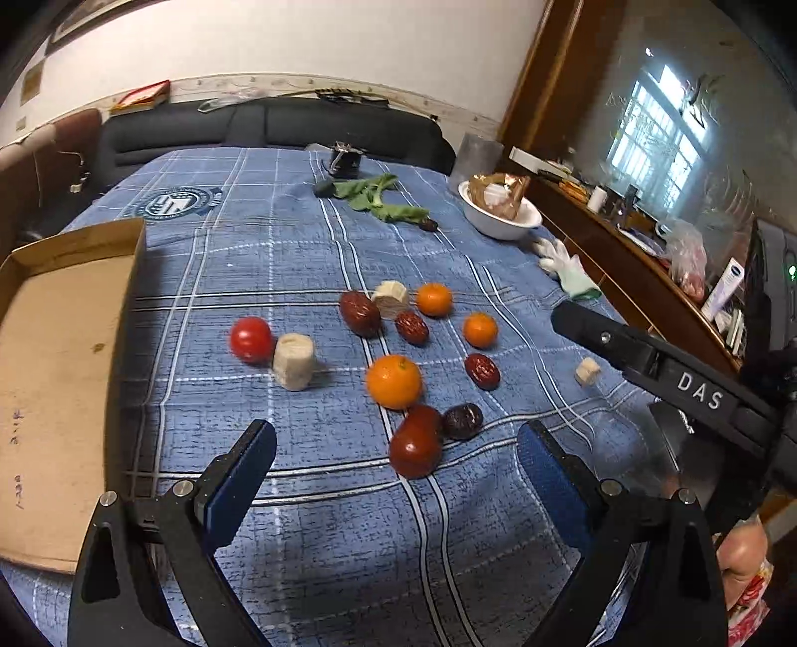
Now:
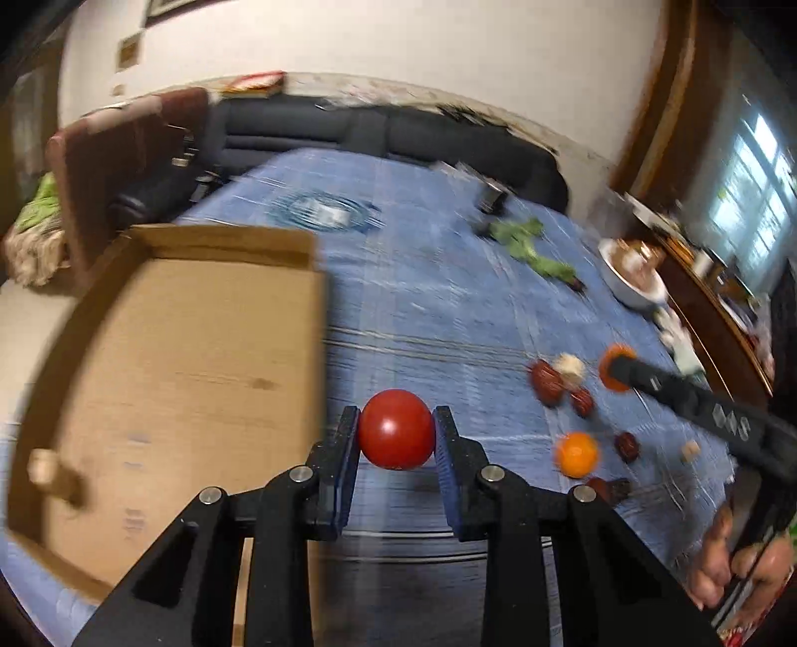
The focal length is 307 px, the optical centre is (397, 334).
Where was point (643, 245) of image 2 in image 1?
[506, 177]
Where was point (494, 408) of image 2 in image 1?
hidden
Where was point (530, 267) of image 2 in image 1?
[372, 215]
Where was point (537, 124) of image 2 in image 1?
[418, 95]
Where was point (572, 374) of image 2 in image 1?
[388, 298]
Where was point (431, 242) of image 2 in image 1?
[265, 210]
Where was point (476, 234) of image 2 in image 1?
[318, 196]
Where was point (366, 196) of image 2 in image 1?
[218, 183]
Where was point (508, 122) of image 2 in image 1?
[388, 97]
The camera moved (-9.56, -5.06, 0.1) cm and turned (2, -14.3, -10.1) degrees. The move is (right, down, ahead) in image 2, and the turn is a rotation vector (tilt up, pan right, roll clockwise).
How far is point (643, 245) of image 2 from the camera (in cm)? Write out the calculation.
Same point in image 1: (506, 177)
Lens distortion: too large to triangulate
Estimated depth ≈ 37.4 cm
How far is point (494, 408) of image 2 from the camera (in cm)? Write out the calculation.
Same point in image 1: hidden, so can't triangulate
Estimated depth ≈ 22.5 cm
